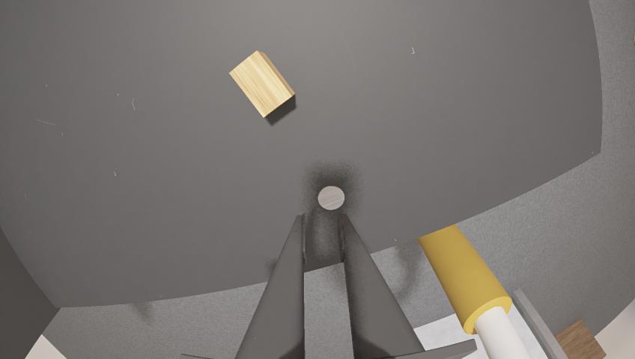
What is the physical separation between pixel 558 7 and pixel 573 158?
191 millimetres

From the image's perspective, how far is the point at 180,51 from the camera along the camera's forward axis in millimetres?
194

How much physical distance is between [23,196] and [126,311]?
59.46 inches

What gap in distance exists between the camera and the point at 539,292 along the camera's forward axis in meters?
1.26

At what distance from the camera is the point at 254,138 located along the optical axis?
0.23 m

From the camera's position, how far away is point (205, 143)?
227 mm

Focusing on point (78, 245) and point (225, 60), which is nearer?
point (225, 60)

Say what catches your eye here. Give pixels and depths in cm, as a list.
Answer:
- coin [331, 197]: 24.7 cm
- block [262, 83]: 18.1 cm

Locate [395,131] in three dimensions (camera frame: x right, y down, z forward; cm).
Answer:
(6.8, -4.2, 22.5)

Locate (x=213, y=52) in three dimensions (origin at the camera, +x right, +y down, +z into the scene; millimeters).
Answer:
(-88, -107, 196)

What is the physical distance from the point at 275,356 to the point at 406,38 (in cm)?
23.3

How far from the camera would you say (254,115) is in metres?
0.22

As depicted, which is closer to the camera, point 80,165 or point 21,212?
point 80,165

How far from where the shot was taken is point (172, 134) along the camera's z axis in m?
0.22

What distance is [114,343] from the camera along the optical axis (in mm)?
1486

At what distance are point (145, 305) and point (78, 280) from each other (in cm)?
121.9

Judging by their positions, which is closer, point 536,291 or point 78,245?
point 78,245

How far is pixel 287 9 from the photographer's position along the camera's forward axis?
0.603ft
